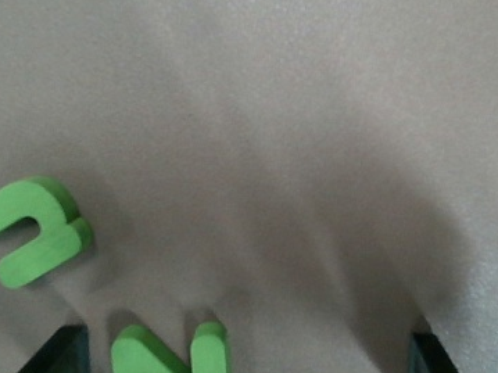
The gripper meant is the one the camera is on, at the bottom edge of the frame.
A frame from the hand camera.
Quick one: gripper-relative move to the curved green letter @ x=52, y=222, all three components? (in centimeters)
4.8 cm to the left, 4.7 cm up, 2.7 cm back.

